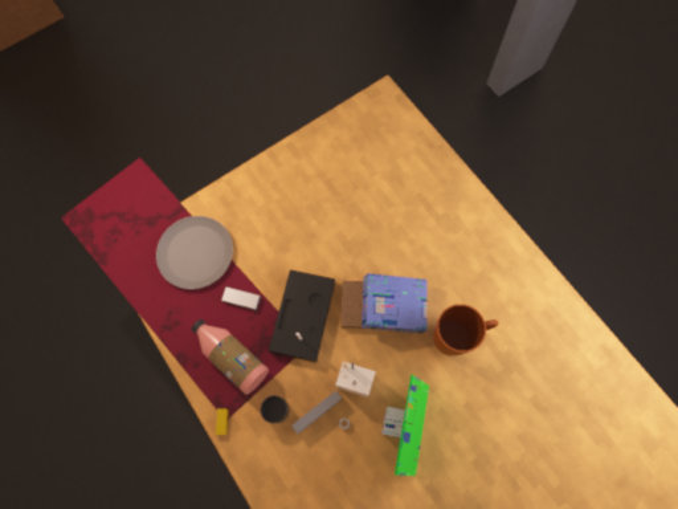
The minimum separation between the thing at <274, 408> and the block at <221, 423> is 70 mm.
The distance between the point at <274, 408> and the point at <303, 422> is 71 mm.
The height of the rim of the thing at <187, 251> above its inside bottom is 12 mm.
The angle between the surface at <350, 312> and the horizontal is 0 degrees.
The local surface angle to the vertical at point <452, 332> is 90 degrees.
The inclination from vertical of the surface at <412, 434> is 21 degrees.
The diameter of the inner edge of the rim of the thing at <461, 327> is 85 mm.
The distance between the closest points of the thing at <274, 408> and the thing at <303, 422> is 19 mm.
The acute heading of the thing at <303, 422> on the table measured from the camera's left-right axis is 37 degrees.
